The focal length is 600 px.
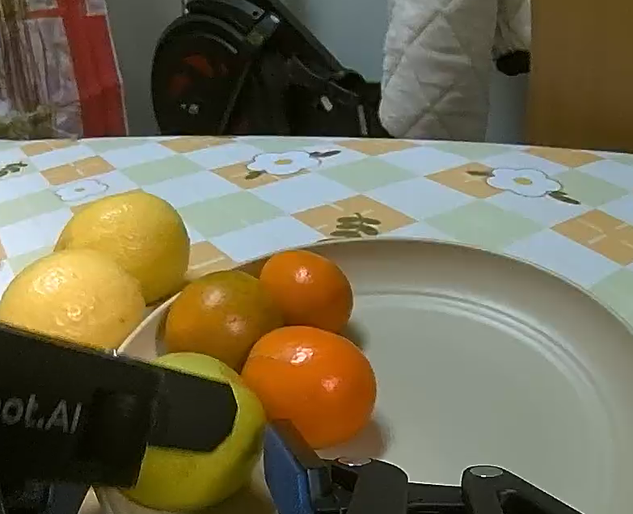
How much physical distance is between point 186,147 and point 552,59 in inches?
15.62

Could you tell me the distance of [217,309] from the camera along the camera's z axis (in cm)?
20.6

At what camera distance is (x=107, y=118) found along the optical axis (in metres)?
1.178

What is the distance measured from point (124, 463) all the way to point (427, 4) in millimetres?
795

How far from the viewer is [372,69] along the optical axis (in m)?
1.418

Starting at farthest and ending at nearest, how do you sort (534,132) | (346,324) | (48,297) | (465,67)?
(465,67), (534,132), (346,324), (48,297)

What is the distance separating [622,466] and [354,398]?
92mm

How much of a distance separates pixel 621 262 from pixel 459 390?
0.156 m

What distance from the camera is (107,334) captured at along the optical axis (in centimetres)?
20.9

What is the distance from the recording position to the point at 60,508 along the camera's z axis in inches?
3.51

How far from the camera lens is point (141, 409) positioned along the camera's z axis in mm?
82

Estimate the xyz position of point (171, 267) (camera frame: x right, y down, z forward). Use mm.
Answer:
(-65, 5, 268)

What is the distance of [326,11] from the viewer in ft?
4.675

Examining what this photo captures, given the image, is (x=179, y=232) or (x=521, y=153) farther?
(x=521, y=153)

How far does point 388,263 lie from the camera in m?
0.273

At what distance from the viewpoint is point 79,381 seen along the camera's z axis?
0.072 metres

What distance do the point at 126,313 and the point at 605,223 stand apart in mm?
292

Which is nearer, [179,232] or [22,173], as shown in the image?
[179,232]

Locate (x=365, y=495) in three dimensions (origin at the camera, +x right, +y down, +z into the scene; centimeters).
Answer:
(0.9, 3.7, 8.9)

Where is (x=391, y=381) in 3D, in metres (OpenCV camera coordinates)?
(0.029, 0.046, 0.224)

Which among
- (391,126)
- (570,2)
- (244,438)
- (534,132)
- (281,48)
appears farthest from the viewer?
(281,48)

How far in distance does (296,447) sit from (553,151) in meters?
0.439

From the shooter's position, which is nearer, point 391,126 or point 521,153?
point 521,153
